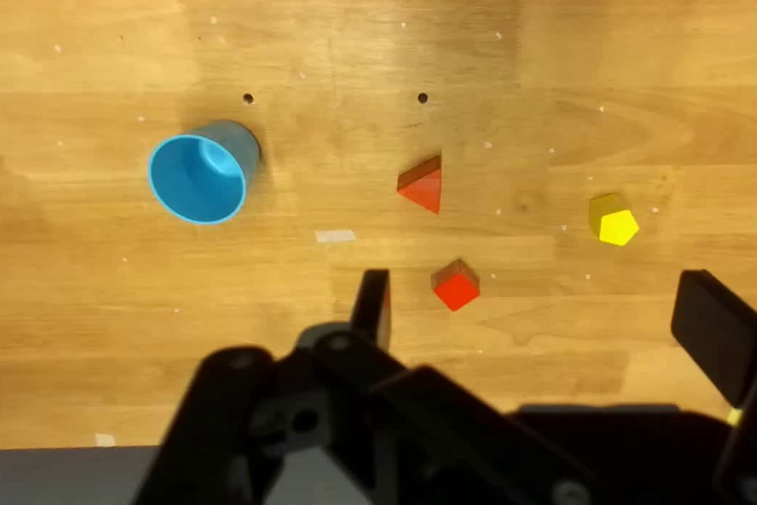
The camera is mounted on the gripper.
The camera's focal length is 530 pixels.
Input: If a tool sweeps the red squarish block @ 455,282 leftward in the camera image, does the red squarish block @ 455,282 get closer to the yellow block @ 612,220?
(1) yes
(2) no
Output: 2
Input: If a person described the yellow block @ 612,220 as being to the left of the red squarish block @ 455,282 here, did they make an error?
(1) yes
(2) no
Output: 1
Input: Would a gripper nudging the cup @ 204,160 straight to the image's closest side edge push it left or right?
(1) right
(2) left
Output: 2
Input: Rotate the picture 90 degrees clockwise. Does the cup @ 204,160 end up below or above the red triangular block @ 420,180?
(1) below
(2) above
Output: 2
